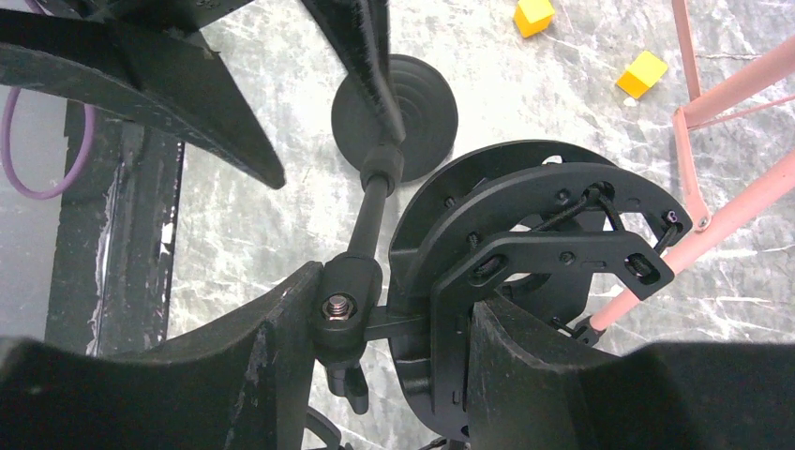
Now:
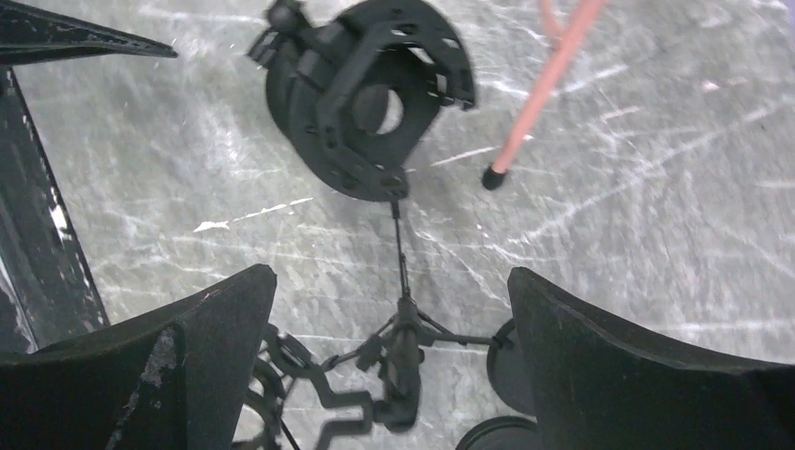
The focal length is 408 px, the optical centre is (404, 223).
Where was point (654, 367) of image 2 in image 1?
on the gripper
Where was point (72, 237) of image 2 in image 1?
[170, 253]
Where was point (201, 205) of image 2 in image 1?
[288, 261]
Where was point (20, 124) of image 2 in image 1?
[173, 147]
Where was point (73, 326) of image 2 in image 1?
[134, 336]
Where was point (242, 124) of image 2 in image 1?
[352, 199]
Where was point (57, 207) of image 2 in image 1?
[170, 224]
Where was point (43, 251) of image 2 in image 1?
[142, 258]
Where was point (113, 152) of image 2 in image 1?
[234, 191]
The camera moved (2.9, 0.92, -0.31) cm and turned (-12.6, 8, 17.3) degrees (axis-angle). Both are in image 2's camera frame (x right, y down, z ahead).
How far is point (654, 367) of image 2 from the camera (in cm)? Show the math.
In image 1: it moves with the camera, so can't triangulate
Depth ~ 6.2 cm
